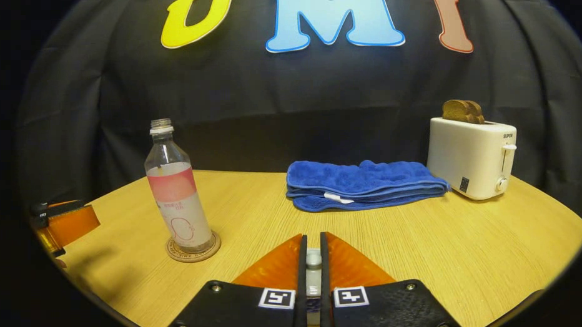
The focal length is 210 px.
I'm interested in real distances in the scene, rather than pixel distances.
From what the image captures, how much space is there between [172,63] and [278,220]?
0.661 meters

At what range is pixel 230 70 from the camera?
1.724 feet

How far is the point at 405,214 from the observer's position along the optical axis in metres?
0.297

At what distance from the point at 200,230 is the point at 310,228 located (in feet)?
0.545

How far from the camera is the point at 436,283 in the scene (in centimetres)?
13.5

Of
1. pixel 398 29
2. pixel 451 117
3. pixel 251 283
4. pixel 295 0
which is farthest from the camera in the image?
pixel 295 0

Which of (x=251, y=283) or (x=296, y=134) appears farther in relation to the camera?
(x=296, y=134)

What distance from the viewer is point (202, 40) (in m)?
0.499

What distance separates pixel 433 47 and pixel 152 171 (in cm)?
73.1

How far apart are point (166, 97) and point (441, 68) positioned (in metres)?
0.901

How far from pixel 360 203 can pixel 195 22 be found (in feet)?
2.547

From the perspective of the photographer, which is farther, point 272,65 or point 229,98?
point 229,98

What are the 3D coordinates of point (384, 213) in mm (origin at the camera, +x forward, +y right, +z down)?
(319, 164, 103)

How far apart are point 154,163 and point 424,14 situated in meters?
0.791

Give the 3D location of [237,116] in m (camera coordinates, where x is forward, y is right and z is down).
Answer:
(0.568, -0.162, -0.156)

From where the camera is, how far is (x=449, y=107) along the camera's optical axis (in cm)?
35.4

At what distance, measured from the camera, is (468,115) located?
29.2 cm

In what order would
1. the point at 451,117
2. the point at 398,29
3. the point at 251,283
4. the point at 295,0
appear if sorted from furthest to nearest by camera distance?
the point at 295,0 > the point at 398,29 > the point at 451,117 > the point at 251,283

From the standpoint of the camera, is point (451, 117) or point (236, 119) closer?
point (451, 117)

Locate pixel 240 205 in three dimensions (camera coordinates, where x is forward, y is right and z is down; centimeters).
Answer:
(39.9, -10.5, 9.9)

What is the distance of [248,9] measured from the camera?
45.2 centimetres

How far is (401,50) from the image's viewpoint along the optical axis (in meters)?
0.412

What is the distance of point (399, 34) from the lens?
390 mm
